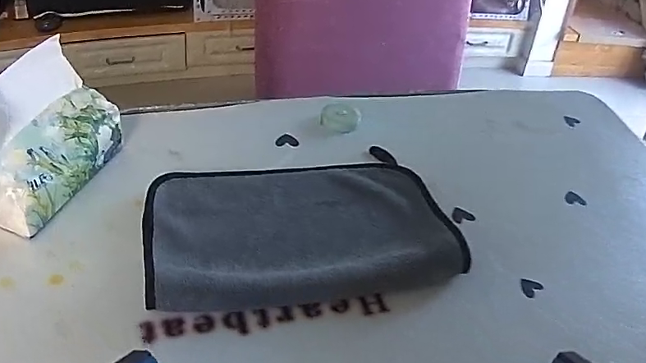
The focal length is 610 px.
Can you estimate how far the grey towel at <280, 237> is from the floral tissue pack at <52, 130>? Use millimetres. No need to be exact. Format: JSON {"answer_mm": 258}
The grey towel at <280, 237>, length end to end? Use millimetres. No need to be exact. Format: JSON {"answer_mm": 299}
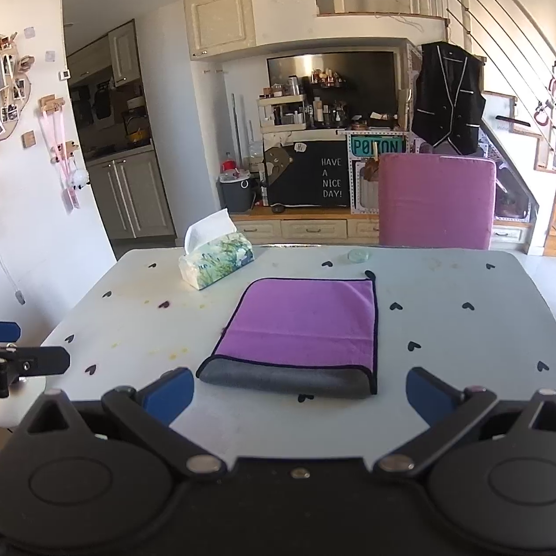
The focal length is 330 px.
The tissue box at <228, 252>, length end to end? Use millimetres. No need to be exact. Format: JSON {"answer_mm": 187}
